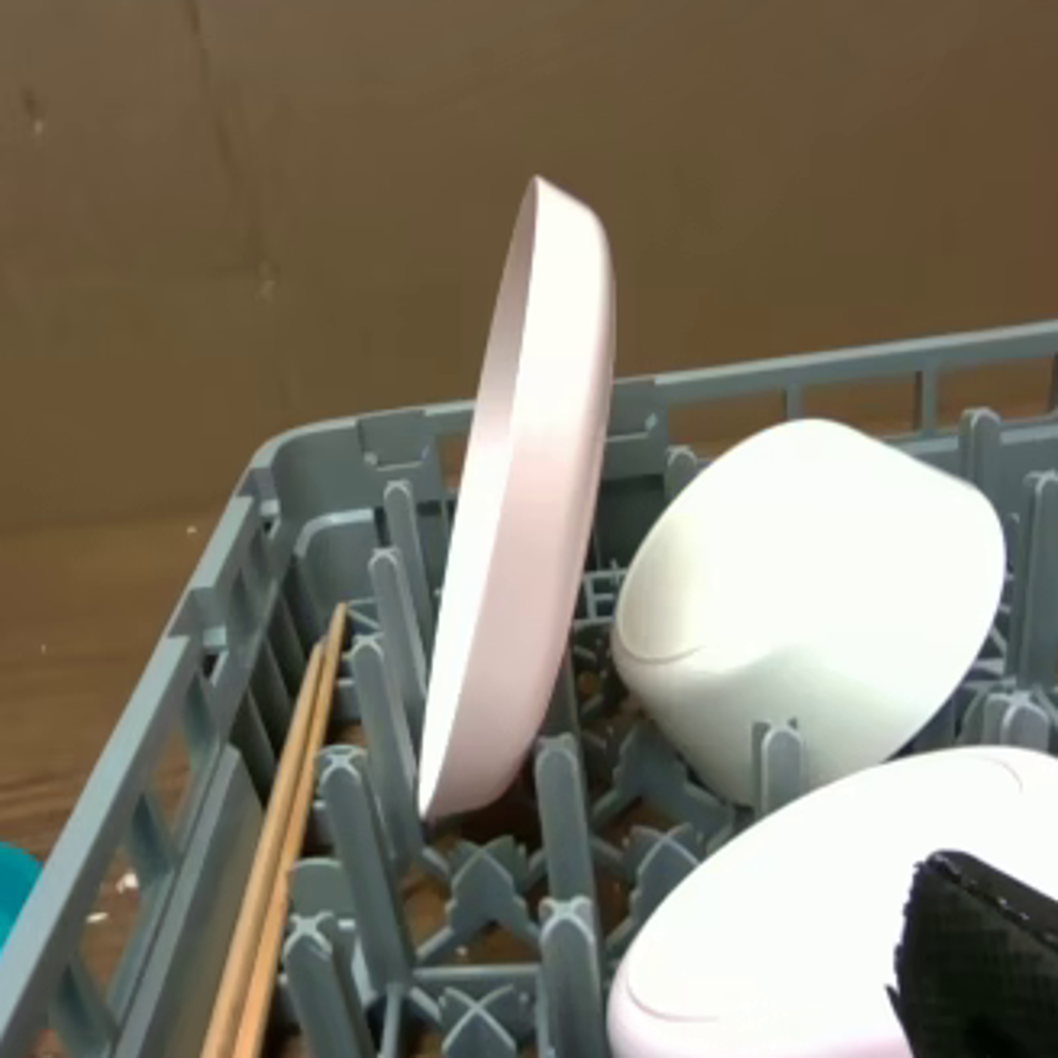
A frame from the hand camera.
If the photo were rotated 90 degrees clockwise, would the wooden stick at <256, 1008> appear above or below the white cup at <814, 585>? Above.
With a barrier placed midway between the white cup at <814, 585> and the wooden stick at <256, 1008>, which side of it in the image, right or left, would the arm reach to grab the white cup at <814, 585>? Right.
If this photo were flipped upside down, would the white cup at <814, 585> appear below the wooden stick at <256, 1008>? Yes.
Suppose you tipped the photo onto its side so its top edge faced right. Which of the wooden stick at <256, 1008> or the white cup at <814, 585> would sit nearer the left edge? The wooden stick.
